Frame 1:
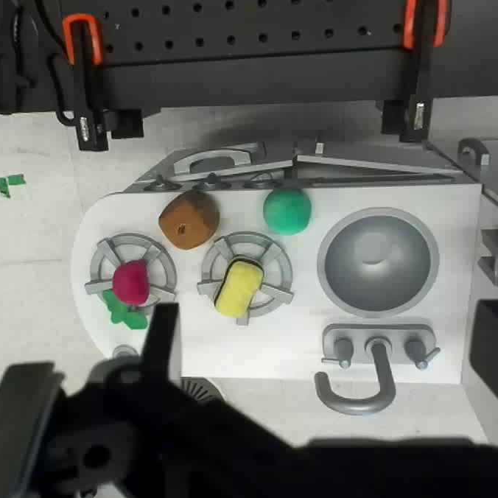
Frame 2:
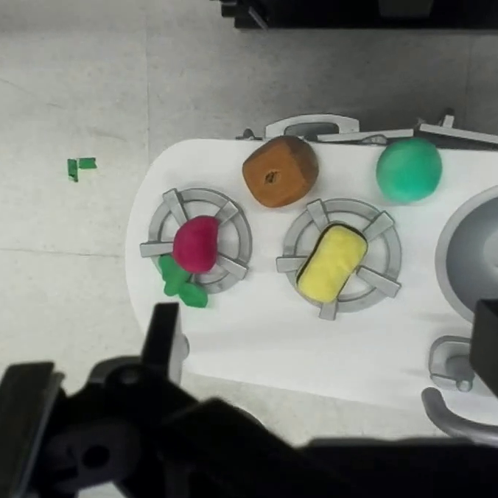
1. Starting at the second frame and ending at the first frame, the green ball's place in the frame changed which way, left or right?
left
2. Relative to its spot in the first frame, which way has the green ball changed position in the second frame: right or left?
right
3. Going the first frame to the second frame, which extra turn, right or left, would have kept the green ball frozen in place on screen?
right
